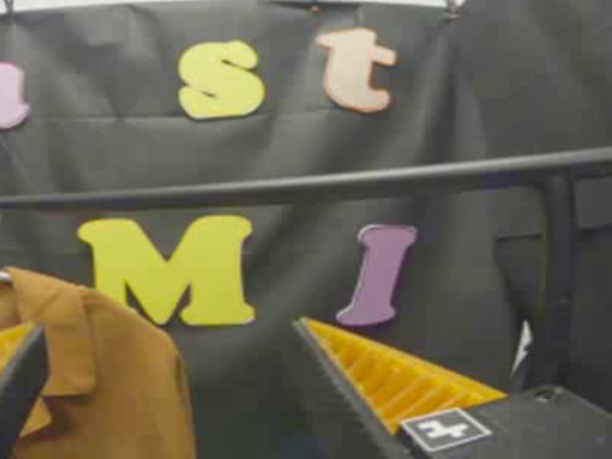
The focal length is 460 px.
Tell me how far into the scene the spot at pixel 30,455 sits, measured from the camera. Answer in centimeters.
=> 30.4
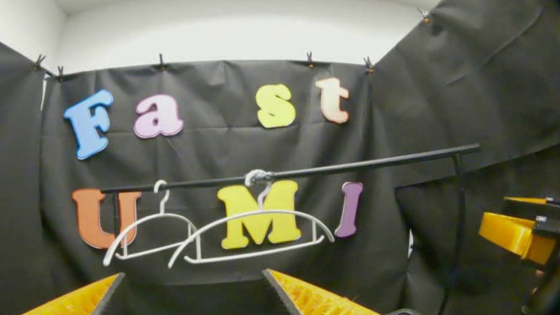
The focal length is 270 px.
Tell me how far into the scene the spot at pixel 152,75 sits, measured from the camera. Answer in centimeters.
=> 102.6
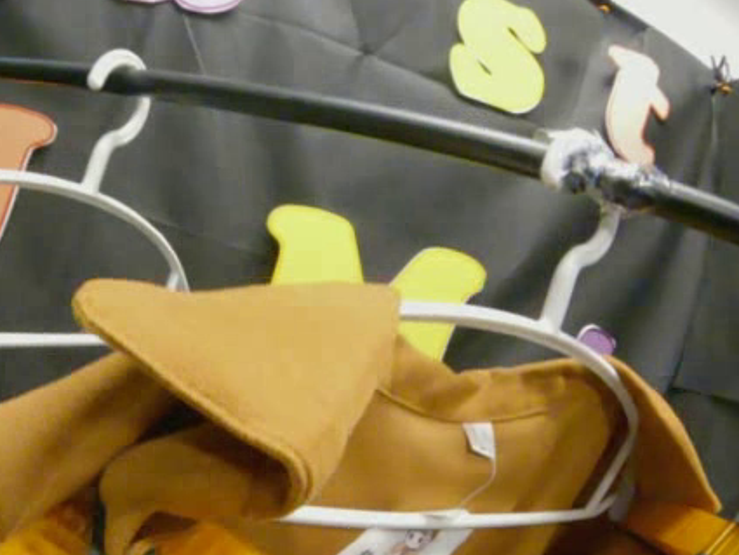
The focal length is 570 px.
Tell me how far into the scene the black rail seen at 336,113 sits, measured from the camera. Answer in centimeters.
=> 21.9
